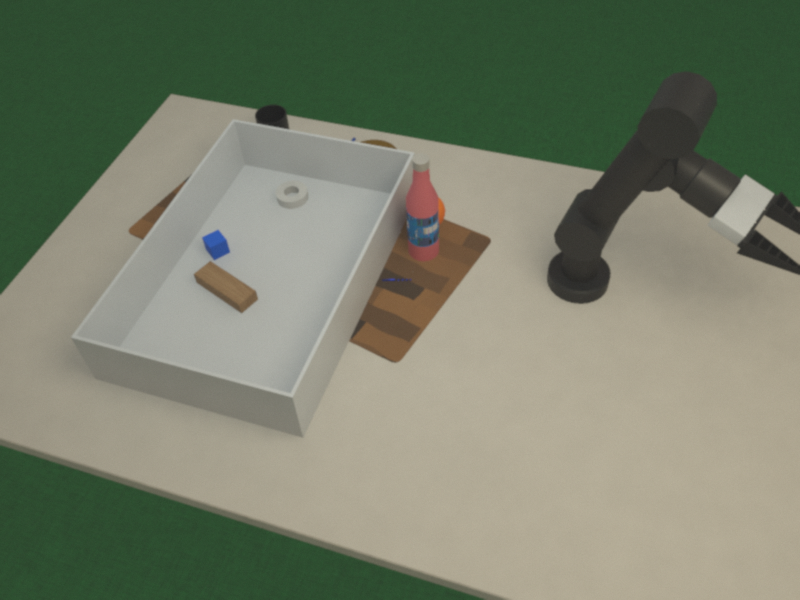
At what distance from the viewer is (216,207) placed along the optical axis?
169.7cm

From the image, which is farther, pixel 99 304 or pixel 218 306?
pixel 218 306

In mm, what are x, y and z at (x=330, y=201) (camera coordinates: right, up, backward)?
(-145, 205, -1693)

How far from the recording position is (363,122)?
10.903 feet

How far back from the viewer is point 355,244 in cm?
160.9

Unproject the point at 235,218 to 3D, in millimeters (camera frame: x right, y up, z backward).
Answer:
(-339, 168, -1673)

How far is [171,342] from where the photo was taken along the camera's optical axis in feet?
4.82

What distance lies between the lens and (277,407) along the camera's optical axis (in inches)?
50.47

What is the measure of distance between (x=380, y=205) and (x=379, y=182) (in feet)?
0.16

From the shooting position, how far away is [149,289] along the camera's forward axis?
1523mm

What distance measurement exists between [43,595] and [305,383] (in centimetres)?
129.8

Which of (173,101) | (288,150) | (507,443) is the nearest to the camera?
(507,443)

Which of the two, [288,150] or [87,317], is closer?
[87,317]

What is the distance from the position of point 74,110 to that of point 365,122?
4.137 feet

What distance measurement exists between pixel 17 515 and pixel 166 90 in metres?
1.98

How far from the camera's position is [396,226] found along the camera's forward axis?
1.59 m

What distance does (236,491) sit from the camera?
1.28 m
